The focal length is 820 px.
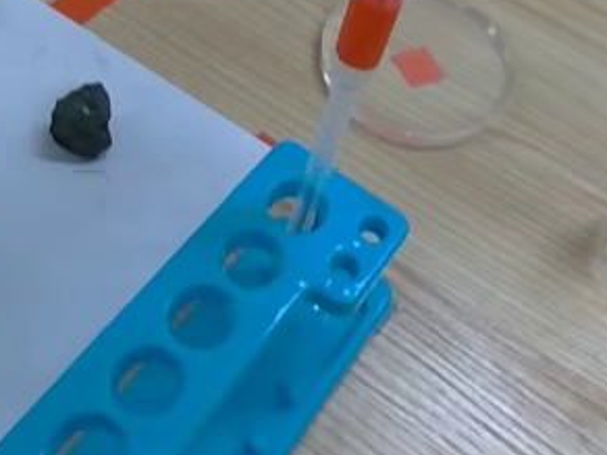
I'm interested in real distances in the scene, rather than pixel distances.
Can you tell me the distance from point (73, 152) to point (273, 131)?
0.266ft

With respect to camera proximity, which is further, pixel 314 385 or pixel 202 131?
pixel 202 131

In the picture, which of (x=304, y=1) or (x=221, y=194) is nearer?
(x=221, y=194)

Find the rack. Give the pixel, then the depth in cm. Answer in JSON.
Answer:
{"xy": [173, 408], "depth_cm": 21.9}

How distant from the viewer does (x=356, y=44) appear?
0.191 m

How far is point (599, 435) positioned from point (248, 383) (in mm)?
131

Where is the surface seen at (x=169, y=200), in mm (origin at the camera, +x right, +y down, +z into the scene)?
(-53, -11, 330)

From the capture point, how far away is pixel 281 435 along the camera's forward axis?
0.277 meters

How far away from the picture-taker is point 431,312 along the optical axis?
31.7 cm

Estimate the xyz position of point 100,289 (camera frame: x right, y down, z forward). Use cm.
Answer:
(-7.4, 2.2, 31.1)

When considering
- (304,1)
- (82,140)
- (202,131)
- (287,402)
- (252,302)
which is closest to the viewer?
(252,302)

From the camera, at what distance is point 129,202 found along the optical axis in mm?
328

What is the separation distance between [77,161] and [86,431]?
5.67 inches

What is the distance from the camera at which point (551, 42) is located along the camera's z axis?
0.391 m

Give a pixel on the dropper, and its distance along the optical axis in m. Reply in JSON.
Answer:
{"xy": [341, 106], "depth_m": 0.212}

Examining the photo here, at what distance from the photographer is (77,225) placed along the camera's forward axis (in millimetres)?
322

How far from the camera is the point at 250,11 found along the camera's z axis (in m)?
0.382

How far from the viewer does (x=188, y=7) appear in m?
0.379

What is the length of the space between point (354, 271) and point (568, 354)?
11.6cm
